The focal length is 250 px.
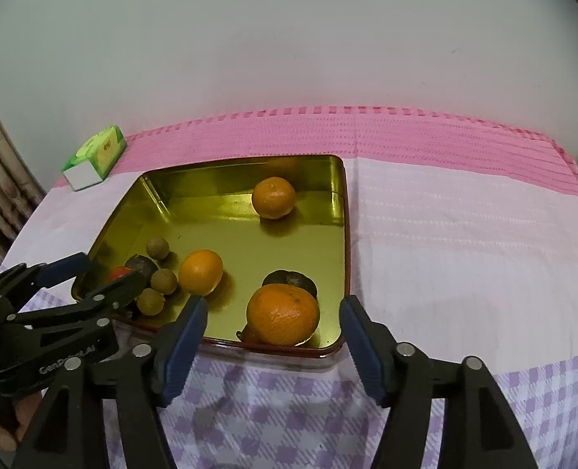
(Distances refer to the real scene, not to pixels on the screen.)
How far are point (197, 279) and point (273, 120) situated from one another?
1.019 ft

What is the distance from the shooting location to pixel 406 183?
26.3 centimetres

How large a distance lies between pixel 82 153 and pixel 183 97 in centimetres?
23.4

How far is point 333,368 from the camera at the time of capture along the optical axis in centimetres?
15.9

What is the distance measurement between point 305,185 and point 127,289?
0.193m

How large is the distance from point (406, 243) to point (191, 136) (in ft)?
1.288

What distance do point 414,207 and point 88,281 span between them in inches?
13.28

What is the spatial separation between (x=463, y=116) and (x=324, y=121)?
26.3cm

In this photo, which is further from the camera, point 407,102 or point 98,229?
point 407,102

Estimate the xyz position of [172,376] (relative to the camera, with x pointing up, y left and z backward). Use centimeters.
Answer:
(-4.4, 3.5, -6.3)

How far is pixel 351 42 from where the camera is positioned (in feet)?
1.009

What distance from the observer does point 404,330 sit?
0.547 feet

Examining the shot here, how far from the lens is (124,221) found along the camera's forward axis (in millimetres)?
246

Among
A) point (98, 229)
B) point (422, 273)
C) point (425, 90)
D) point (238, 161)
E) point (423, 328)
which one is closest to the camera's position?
point (423, 328)

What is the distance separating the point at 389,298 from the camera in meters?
0.185

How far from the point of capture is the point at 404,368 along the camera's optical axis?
0.212 ft

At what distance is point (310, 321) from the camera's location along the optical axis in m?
0.128

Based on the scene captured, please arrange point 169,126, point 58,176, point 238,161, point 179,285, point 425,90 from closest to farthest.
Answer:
point 179,285, point 238,161, point 425,90, point 169,126, point 58,176

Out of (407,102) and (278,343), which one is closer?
(278,343)

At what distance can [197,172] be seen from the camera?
264mm

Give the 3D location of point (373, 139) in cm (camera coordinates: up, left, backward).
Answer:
(13.3, -12.0, -32.6)

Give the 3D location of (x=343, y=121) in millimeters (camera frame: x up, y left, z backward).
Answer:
(176, -87, -365)

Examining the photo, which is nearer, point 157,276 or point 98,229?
point 157,276
